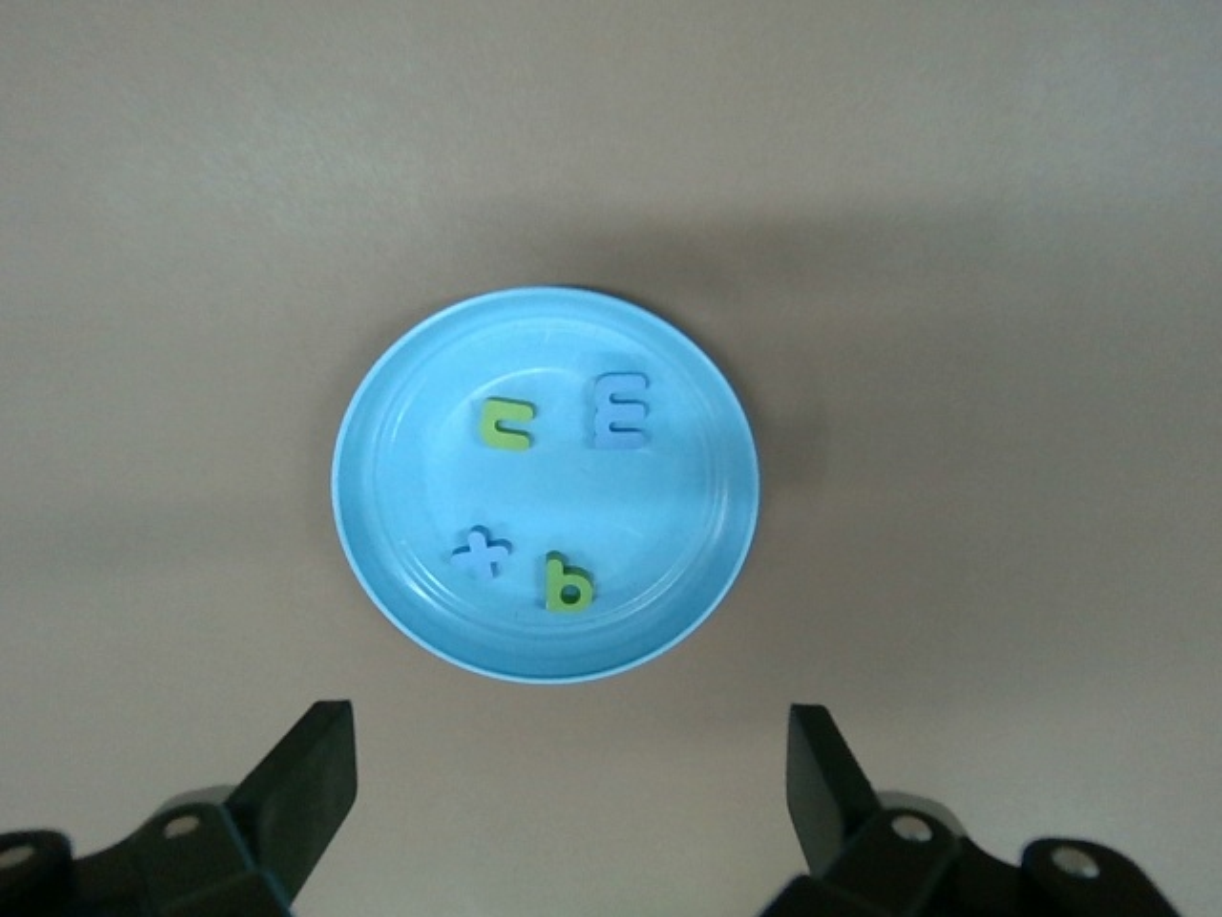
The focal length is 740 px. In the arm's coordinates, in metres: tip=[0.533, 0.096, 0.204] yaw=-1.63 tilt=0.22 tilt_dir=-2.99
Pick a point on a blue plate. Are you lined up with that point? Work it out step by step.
Blue plate: pixel (545, 476)
Spot straight below the gripper: (574, 467)
Offset right in the image ≈ -0.015 m
Offset up in the image ≈ -0.005 m
Image right, in the arm's axes = (cos(yaw), sin(yaw)) = (cos(-1.63), sin(-1.63)) = (-0.059, -0.998)
Image up, in the arm's axes = (-sin(yaw), cos(yaw)) = (0.998, -0.059)
Move = offset right × image right + offset up × image up = -0.015 × (-0.059, -0.998) + (-0.005) × (0.998, -0.059) = (-0.004, 0.015) m
New position = tip + move = (0.533, 0.096) + (-0.004, 0.015) = (0.529, 0.111) m
Length of the move = √((-0.004)² + 0.015²) = 0.016 m
Lined up (within 0.02 m)? 0.016 < 0.02, so yes
